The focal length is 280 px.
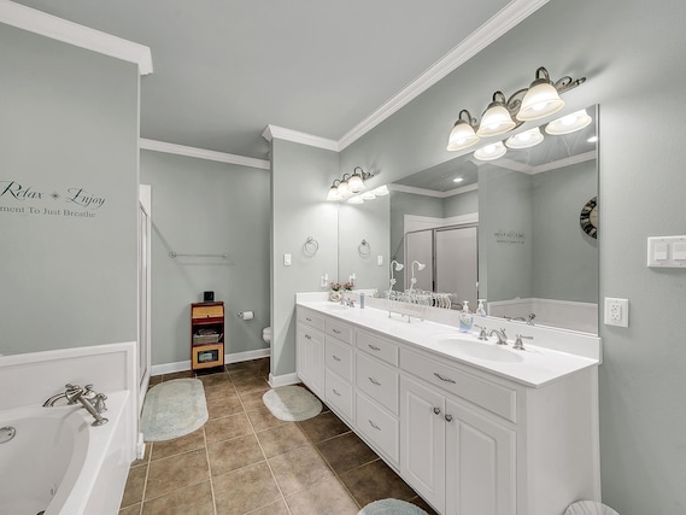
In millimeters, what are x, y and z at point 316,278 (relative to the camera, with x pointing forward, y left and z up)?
(3211, 308, -234)

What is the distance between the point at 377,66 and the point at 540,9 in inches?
37.9

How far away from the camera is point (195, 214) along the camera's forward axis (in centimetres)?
345

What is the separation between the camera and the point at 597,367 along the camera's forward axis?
1308 millimetres

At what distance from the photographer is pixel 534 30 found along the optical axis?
5.09 ft

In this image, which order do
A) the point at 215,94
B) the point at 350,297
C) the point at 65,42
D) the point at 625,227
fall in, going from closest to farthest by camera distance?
the point at 625,227 → the point at 65,42 → the point at 215,94 → the point at 350,297

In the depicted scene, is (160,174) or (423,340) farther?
(160,174)

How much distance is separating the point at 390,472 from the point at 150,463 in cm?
154

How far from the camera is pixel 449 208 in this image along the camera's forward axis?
2.07 metres

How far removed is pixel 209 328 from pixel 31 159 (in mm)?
2305

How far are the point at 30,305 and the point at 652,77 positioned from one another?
3.21 m

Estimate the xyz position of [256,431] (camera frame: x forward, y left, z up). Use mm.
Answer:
(2157, 671, -1334)

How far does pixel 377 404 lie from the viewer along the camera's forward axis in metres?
1.81

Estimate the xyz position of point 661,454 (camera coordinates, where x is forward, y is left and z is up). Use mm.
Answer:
(1156, -1238, -767)

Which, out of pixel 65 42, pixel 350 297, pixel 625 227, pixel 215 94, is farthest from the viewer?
pixel 350 297

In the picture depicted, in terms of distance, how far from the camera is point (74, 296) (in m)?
1.66

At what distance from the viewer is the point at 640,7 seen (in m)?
1.21

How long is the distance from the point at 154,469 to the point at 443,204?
260 centimetres

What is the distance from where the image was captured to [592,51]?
1346mm

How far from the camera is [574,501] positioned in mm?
1218

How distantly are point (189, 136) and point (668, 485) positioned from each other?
419cm

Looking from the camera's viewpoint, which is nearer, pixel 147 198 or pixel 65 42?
pixel 65 42

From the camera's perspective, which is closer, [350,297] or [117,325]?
[117,325]
